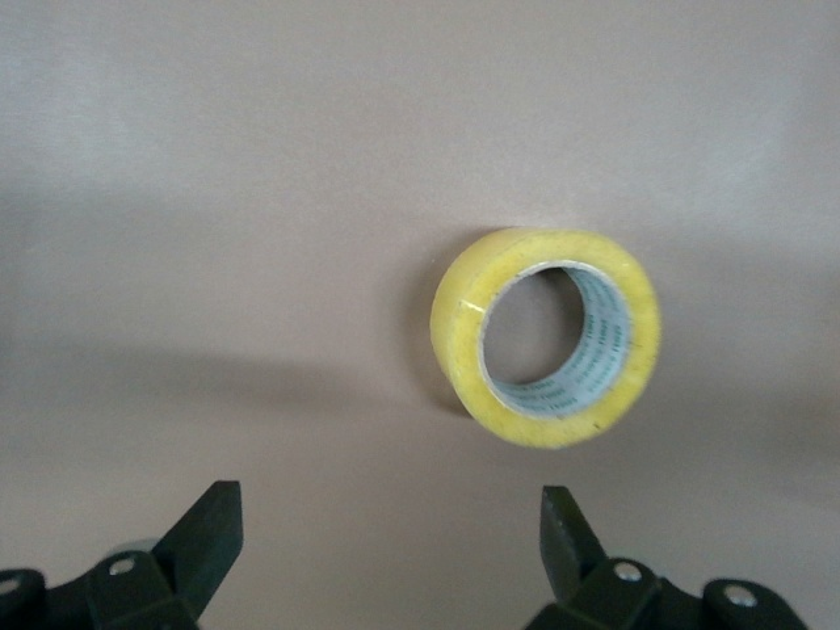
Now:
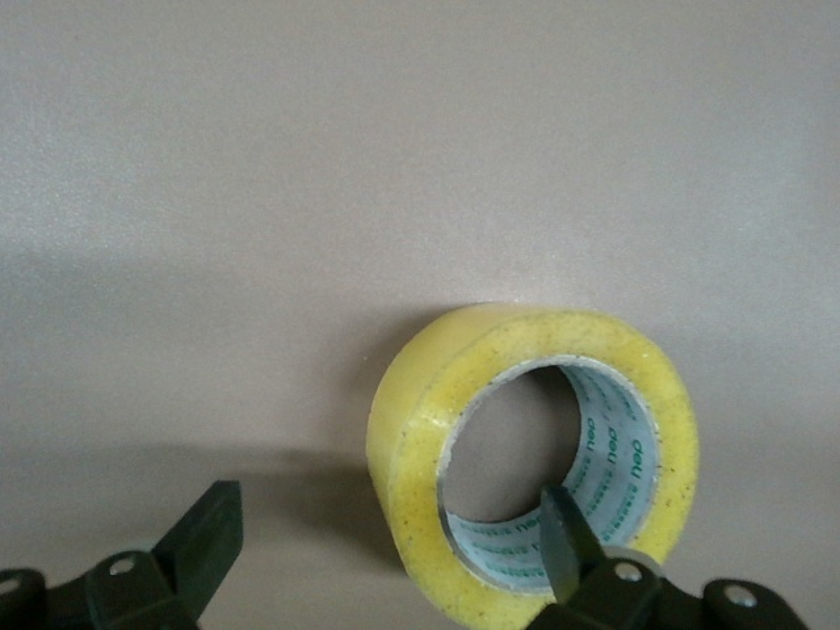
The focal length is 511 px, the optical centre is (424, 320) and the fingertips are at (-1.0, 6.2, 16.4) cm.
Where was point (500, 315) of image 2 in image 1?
[527, 232]
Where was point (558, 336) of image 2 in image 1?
[565, 247]
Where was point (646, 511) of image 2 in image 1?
[619, 372]
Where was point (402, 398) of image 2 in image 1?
[458, 284]
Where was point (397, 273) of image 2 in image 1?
[458, 202]
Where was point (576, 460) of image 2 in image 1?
[579, 344]
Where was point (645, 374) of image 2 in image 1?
[624, 278]
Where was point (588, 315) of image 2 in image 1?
[586, 234]
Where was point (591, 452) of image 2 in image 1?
[588, 338]
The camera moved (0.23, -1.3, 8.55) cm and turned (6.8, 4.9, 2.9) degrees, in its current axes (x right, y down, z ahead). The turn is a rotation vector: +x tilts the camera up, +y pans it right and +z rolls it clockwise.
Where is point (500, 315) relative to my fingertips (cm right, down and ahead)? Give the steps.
Match in image 1: (527, 232)
Lens distortion: small
With the camera's turn undone = (527, 232) rotated by (-6.8, -4.9, -2.9) degrees = (478, 290)
Shift in y = 290 - 315 = -25 px
Pixels from centre = 290 - 320 = -30 px
Depth = (focal length * move down - pixels from centre * move ahead) / shift = (511 * (-1.3) - (-30) * 8.55) / (-25) = (-664.3 - (-256.5)) / (-25) = -407.8 / (-25) = 16.3 cm
Right of the camera = (x - centre x) * depth / focal length = (500 - 424) * 16.3 / 511 = 2.4 cm
Down from the camera = (y - centre y) * depth / focal length = (315 - 320) * 16.3 / 511 = -0.2 cm
From the fingertips = (right, down, depth) - fingertips = (2.4, -0.2, 16.3) - (-1.0, 6.2, 16.4) = (3.4, -6.4, -0.1) cm
Would closing now pinch that exact spot? no
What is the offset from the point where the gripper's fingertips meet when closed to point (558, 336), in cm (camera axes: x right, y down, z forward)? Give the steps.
Match in image 1: (565, 247)
Lens distortion: small
With the camera's turn undone = (565, 247) rotated by (-6.8, -4.9, -2.9) degrees = (515, 303)
Shift in x = 515 - 558 = -43 px
Pixels from centre = 515 - 424 = 91 px
Depth = (focal length * move right - pixels from centre * move ahead) / shift = (511 * 0.23 - 91 * 8.55) / (-43) = (117.53 - 778.05) / (-43) = -660.52 / (-43) = 15.4 cm
Right of the camera = (x - centre x) * depth / focal length = (558 - 424) * 15.4 / 511 = 4.0 cm
Down from the camera = (y - centre y) * depth / focal length = (336 - 320) * 15.4 / 511 = 0.5 cm
From the fingertips = (right, down, depth) - fingertips = (4.0, 0.5, 15.4) - (-1.0, 6.2, 16.4) = (5.0, -5.7, -1.0) cm
Would closing now pinch that exact spot? no
